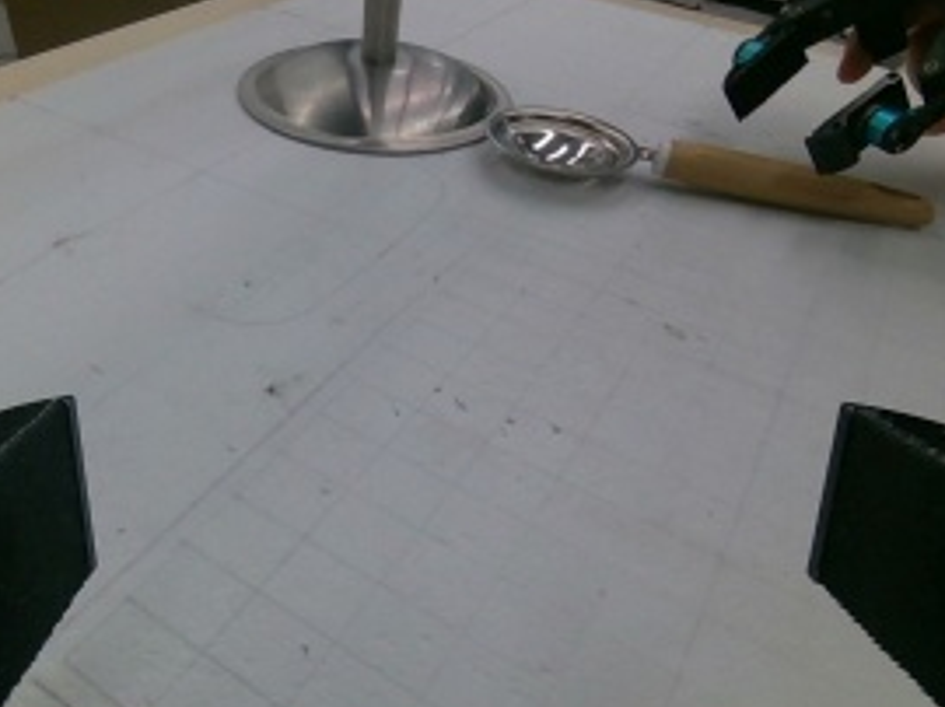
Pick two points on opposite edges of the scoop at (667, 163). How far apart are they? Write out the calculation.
Physical span ≈ 20.6 cm
Endpoints: (488, 128), (934, 217)
Span in pixels = √((934 - 488)² + (217 - 128)²) = 455 px
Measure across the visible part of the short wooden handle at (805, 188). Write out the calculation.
Physical span ≈ 12.3 cm
Endpoints: (665, 158), (932, 216)
Span in pixels = √((932 - 665)² + (216 - 158)²) = 273 px
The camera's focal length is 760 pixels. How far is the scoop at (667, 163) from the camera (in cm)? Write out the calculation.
Distance from the camera = focal length · physical span / span in pixels = 760 · 20.6 / 455 = 34.4 cm
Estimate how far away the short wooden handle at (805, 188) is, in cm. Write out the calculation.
Distance from the camera = focal length · physical span / span in pixels = 760 · 12.3 / 273 = 34.2 cm
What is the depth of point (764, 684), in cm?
17.7
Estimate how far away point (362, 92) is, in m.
0.400
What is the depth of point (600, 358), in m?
0.261
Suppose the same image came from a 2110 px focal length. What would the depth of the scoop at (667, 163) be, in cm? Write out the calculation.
Distance from the camera = focal length · physical span / span in pixels = 2110 · 20.6 / 455 = 95.5 cm
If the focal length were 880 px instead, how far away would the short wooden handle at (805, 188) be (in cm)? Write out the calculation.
Distance from the camera = focal length · physical span / span in pixels = 880 · 12.3 / 273 = 39.6 cm
